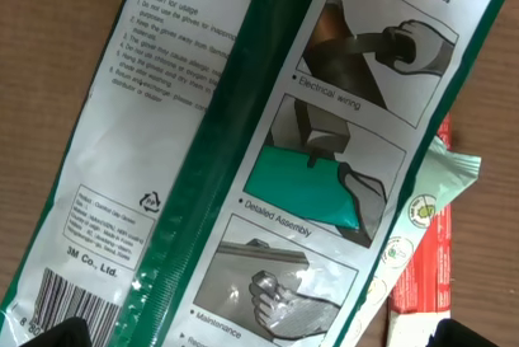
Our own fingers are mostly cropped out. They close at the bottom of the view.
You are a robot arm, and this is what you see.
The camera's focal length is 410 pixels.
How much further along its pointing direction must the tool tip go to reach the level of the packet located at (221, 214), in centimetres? Approximately 6.4 centimetres.
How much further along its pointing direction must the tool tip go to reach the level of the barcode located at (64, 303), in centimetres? Approximately 5.9 centimetres.
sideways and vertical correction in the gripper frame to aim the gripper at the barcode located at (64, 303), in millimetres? The alignment correction needed for the barcode located at (64, 303) in the gripper's own frame is 77 millimetres to the left and 39 millimetres down.
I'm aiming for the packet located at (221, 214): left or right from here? Easy: left.
